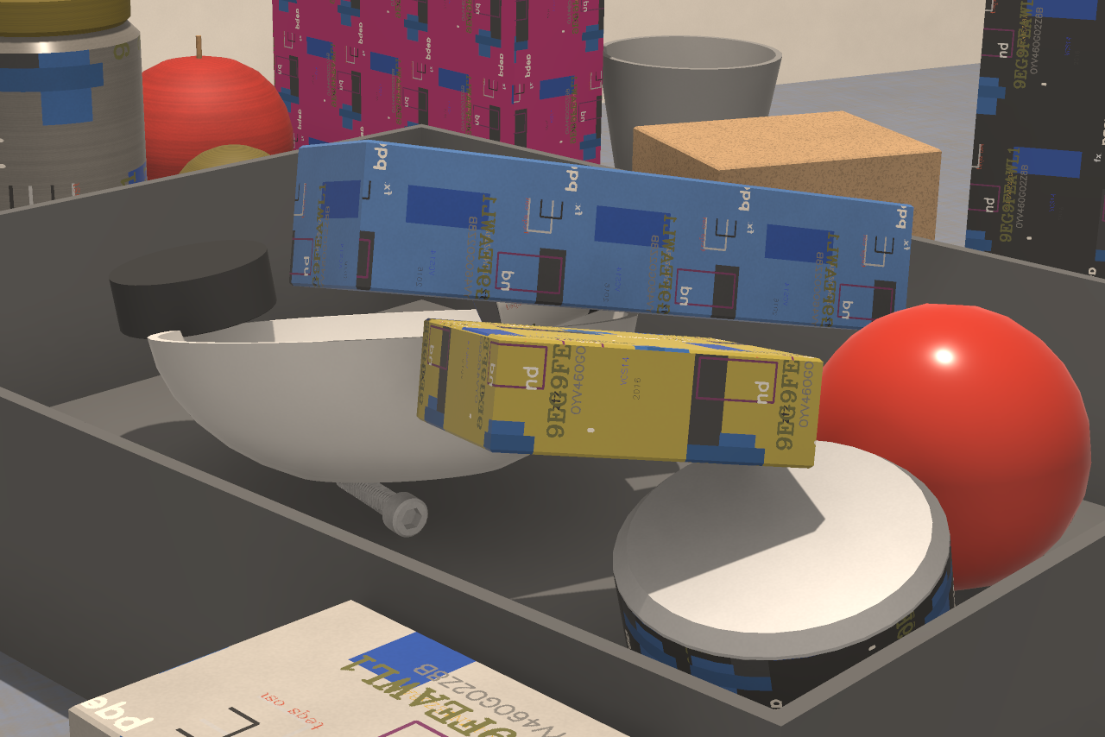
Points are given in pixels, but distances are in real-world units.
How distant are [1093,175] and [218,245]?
330 mm

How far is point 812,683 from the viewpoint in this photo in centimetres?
49.6

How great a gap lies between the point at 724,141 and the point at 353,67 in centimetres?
27.7

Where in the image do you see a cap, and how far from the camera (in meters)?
(193, 288), 0.650 meters

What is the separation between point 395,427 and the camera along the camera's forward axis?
57.6 cm

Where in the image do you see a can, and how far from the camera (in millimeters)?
[781, 570], 511 millimeters

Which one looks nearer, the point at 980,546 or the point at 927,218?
the point at 980,546

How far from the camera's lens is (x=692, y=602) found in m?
0.506

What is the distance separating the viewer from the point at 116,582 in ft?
1.679

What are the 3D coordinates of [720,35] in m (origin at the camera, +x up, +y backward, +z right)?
(0.216, -1.352, 0.109)

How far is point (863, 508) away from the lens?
52.6 cm

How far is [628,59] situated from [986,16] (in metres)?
0.274

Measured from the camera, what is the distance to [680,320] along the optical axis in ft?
2.500

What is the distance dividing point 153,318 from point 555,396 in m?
0.204

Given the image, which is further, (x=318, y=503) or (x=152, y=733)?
(x=318, y=503)

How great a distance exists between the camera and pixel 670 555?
52.3 centimetres

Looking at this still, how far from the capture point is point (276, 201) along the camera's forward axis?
784mm

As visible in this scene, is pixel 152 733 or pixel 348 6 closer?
pixel 152 733

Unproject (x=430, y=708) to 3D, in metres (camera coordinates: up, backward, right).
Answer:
(-0.065, -0.399, -0.023)
